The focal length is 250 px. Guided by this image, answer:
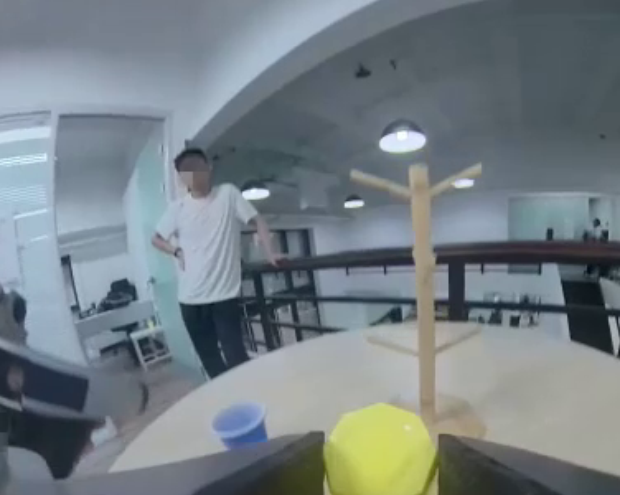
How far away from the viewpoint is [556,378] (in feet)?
0.85

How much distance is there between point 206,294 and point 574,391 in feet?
5.56

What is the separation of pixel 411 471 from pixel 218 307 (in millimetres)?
1615

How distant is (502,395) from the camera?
0.27 m

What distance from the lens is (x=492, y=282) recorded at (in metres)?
4.05

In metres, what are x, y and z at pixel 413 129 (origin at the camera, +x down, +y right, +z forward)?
(-1.277, 0.989, 2.446)

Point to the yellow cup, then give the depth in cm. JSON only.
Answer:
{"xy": [383, 480], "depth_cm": 7.1}

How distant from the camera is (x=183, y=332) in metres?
2.34

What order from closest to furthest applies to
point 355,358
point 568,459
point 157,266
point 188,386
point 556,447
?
point 568,459, point 556,447, point 355,358, point 188,386, point 157,266

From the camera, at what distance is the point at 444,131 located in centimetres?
437.6

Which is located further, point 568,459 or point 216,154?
point 216,154

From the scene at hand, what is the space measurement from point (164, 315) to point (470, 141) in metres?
5.93

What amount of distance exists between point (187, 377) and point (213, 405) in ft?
7.97

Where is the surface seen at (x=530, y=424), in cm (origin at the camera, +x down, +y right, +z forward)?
(23.3, 29.2, 19.3)

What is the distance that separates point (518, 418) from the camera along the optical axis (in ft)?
0.70

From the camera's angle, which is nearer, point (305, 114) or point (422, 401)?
point (422, 401)

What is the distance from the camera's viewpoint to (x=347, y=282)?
673.2cm

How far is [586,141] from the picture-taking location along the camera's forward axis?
9.538ft
